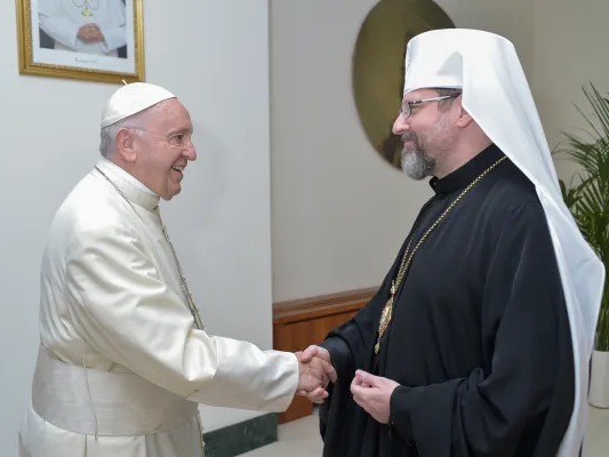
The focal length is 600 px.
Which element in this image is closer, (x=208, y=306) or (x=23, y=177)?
(x=23, y=177)

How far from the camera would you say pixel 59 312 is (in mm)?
1689

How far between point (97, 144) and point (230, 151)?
0.72 metres

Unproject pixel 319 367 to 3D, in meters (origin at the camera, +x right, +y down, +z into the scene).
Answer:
(0.05, 0.43, 1.89)

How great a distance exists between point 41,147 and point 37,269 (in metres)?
0.52

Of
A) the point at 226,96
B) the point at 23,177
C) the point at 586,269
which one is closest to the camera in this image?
the point at 586,269

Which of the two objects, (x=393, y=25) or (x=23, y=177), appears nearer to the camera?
(x=23, y=177)

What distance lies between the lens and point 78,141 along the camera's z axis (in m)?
2.69

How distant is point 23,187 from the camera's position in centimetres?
255

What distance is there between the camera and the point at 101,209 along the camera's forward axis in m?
1.65

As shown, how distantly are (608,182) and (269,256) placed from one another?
243 centimetres

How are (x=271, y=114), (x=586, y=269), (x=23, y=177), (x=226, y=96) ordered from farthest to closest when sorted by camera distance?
(x=271, y=114), (x=226, y=96), (x=23, y=177), (x=586, y=269)

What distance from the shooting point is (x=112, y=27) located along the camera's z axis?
8.95 feet

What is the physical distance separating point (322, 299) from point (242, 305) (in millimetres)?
1024

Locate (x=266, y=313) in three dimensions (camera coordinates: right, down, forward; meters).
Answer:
(-0.22, 0.49, 3.50)

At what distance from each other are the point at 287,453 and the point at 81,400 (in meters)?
1.92

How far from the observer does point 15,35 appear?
2.46 m

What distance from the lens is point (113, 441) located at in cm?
169

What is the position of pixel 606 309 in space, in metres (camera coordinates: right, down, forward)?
(2.06, 0.55, 4.17)

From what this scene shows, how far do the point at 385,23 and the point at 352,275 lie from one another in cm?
198

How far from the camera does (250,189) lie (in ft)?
10.9

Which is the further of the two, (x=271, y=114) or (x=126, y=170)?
(x=271, y=114)

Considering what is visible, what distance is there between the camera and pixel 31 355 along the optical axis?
8.61 feet
